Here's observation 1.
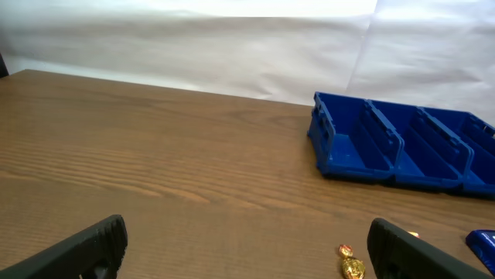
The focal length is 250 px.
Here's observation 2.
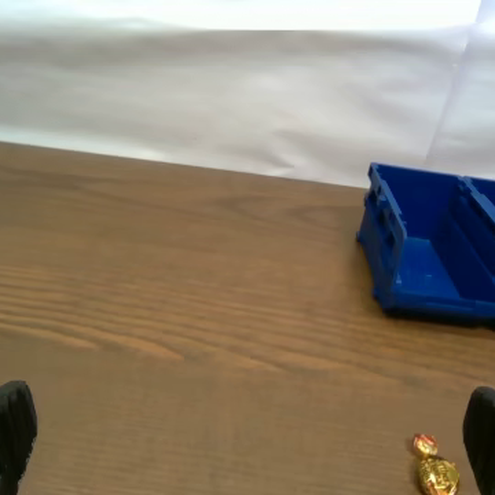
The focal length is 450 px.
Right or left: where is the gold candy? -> Right.
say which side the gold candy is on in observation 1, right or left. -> Right.
